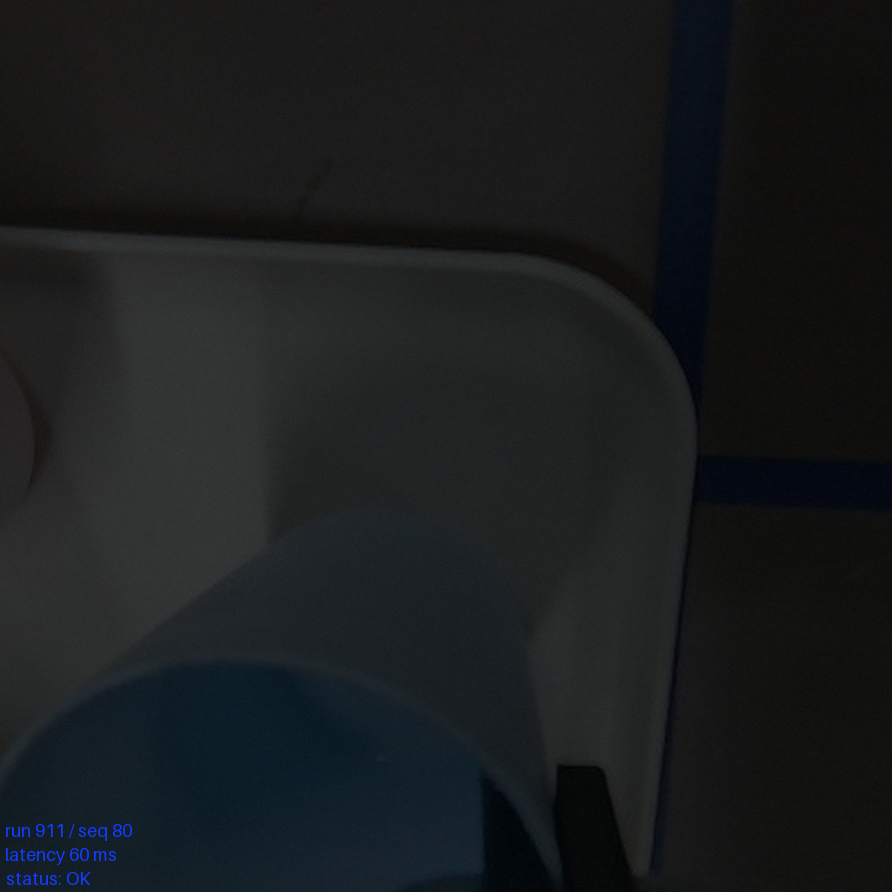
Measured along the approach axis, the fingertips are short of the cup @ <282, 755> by 38 millimeters.
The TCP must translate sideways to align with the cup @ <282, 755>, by 48 millimeters to the left.
